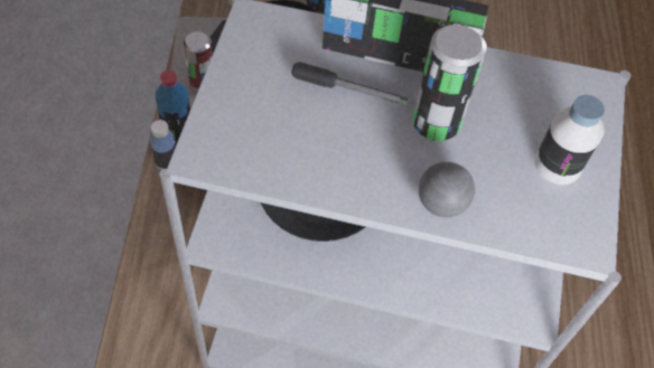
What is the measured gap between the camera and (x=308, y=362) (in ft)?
4.526

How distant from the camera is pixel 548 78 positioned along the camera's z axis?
3.142ft

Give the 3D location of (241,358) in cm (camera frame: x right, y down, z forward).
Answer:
(-14.4, 29.4, 137.6)

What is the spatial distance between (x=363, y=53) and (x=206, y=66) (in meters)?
0.727

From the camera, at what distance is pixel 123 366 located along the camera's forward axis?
137.0 centimetres

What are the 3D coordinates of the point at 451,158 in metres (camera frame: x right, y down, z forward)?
(0.134, -0.028, 0.892)

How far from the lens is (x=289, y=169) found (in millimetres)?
873

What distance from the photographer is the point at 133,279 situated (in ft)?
4.777

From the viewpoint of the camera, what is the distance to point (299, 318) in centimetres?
120.9

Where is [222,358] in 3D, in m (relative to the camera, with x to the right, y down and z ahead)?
(-0.176, 0.294, 1.374)

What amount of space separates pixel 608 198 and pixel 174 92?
34.09 inches

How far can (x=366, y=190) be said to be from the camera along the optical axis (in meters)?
0.864

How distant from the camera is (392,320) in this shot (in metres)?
1.216

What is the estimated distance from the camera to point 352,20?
91.2cm
